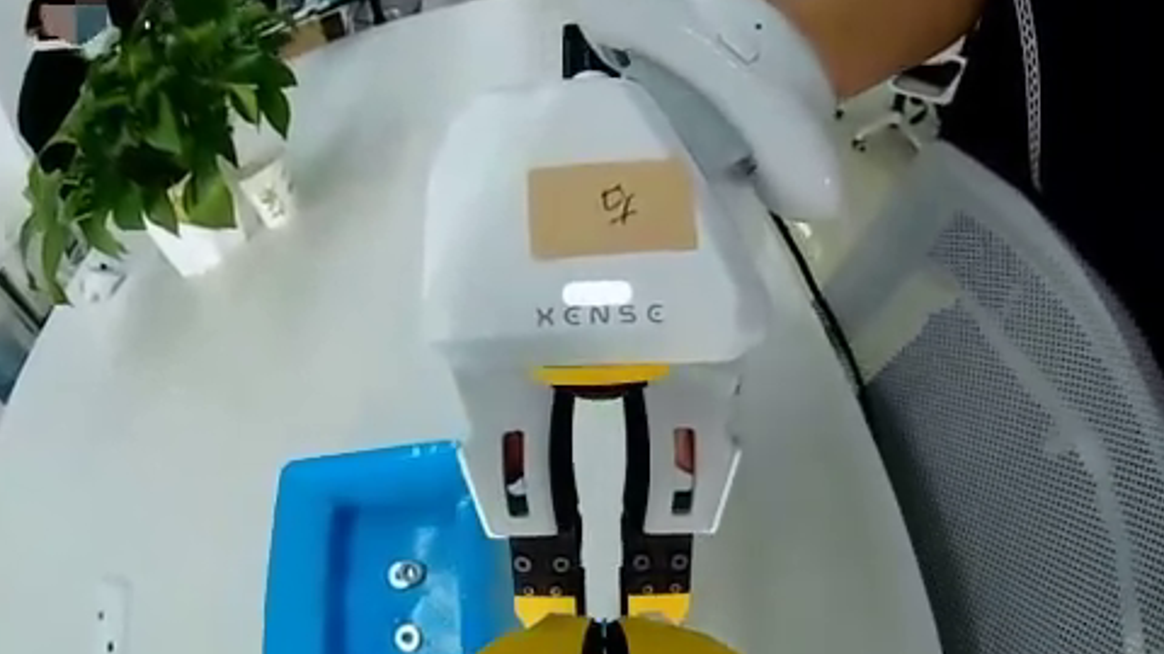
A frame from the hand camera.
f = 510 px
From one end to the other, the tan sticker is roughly 25 millimetres.
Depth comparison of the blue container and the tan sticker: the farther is the blue container.
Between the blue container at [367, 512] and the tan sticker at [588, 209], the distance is 282 millimetres.
